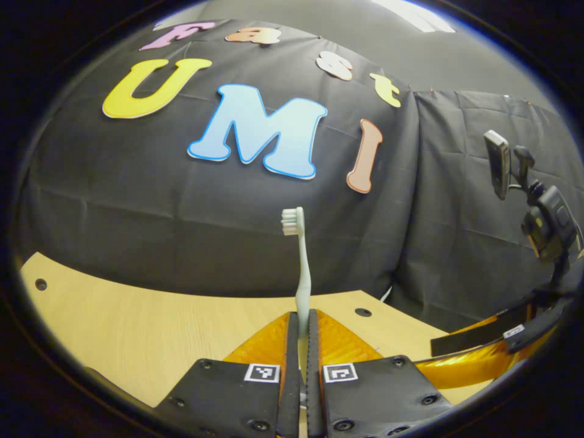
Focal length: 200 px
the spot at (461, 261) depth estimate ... 63 cm
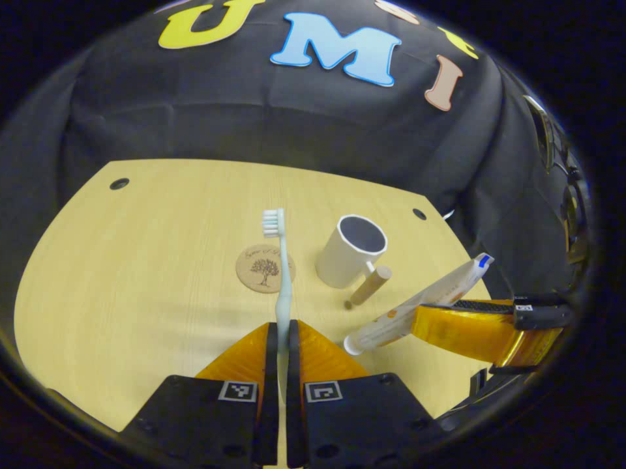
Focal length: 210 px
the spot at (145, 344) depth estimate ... 17 cm
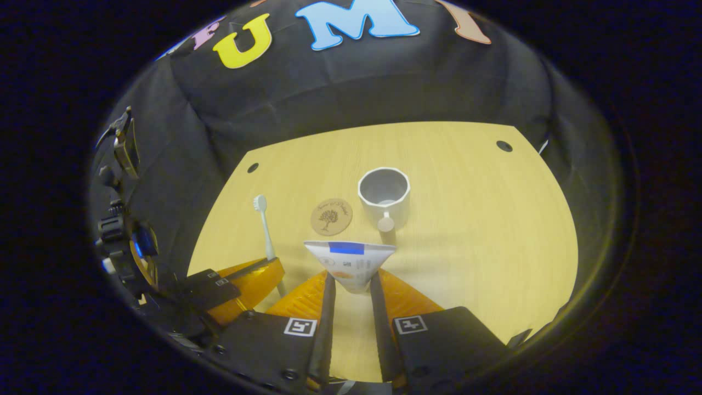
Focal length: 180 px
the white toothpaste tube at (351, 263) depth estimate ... 11 cm
